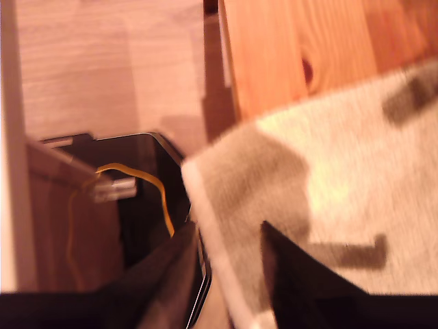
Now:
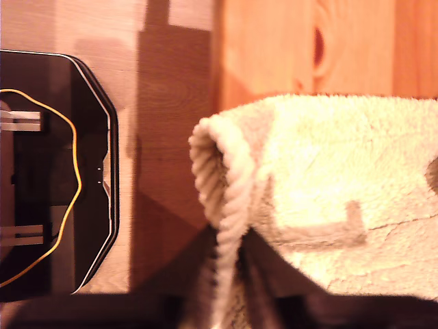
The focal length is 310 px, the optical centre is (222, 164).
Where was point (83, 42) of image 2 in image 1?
[160, 119]
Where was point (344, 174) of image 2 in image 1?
[351, 160]
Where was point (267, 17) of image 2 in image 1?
[263, 62]
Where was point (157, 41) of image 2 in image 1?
[218, 103]
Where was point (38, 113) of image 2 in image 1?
[133, 182]
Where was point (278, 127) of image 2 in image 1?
[283, 134]
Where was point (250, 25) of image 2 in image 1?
[252, 70]
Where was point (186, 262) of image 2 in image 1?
on the gripper
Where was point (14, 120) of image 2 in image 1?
[116, 192]
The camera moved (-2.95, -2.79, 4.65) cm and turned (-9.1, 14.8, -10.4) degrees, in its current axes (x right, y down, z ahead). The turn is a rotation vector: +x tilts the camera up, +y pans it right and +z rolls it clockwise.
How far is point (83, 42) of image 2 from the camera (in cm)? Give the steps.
Match in image 1: (160, 119)
Lens distortion: small
Without the rotation = (160, 119) rotated by (9.1, -14.8, 10.4) degrees = (81, 41)
Disparity in x = 81 − 83 = -2 px, too small to triangulate
Depth by eye ≈ 81.8 cm
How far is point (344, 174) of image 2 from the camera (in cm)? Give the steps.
Match in image 1: (351, 160)
Lens distortion: small
Without the rotation = (351, 160) rotated by (9.1, -14.8, 10.4) degrees = (268, 127)
Disparity in x = 268 − 344 = -76 px
Pixels from centre = 268 − 222 = 46 px
Depth = (focal length × move right − pixels from centre × move ahead) ÷ disparity = (310 × (-2.95) − 46 × 4.65) ÷ (-76) = (-914.5 − 213.9) ÷ (-76) = -1128.4 ÷ (-76) = 14.8 cm
